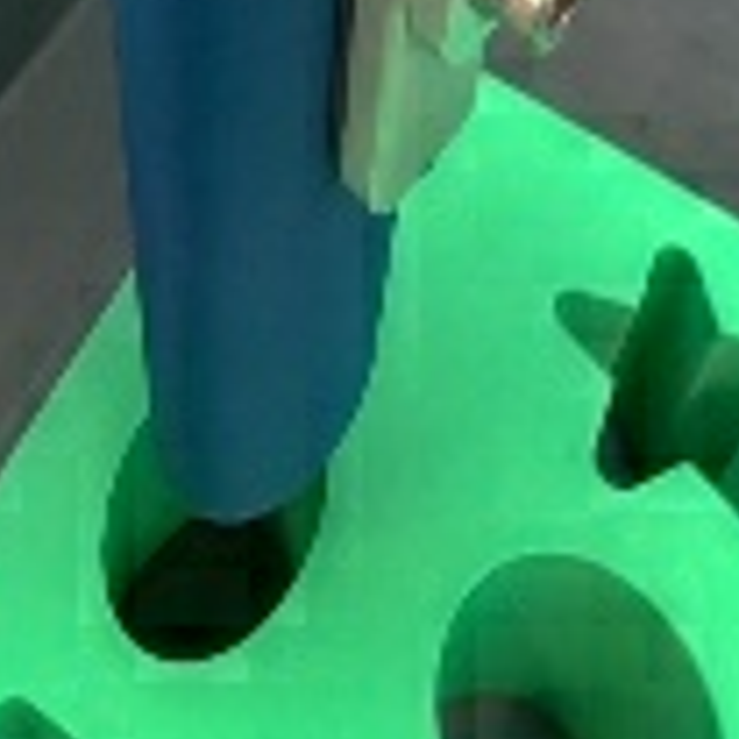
depth reading for the surface at <74, 24>	33 centimeters
the surface at <166, 337> camera range	16 centimeters
depth reading for the surface at <323, 280>	15 centimeters
the surface at <10, 557> distance from viewpoint	20 centimeters
depth reading for the surface at <550, 301>	25 centimeters
the surface at <557, 301> depth from viewpoint	26 centimeters
